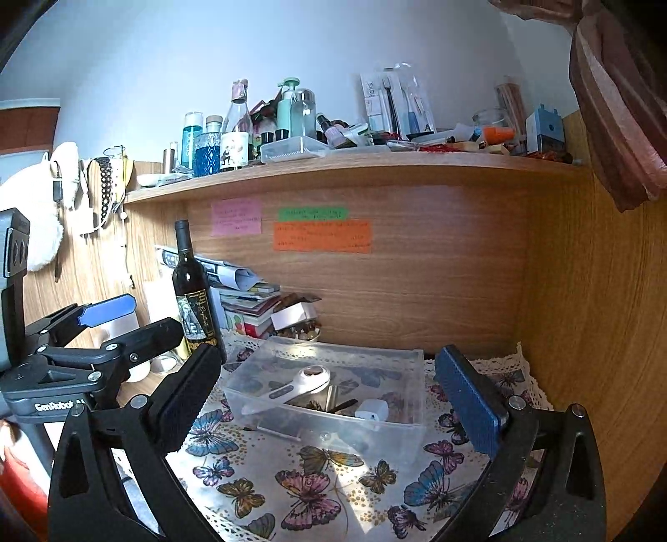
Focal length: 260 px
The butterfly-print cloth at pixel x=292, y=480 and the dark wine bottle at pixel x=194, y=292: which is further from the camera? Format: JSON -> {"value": "dark wine bottle"}
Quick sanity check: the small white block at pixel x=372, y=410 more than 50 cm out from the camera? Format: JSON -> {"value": false}
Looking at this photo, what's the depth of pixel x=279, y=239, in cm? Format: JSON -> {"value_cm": 53.9}
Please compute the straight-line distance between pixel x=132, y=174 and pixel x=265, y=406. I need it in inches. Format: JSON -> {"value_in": 20.4}
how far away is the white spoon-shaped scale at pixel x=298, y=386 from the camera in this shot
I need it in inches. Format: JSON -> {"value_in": 14.5}
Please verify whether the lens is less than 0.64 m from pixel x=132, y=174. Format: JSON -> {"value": true}
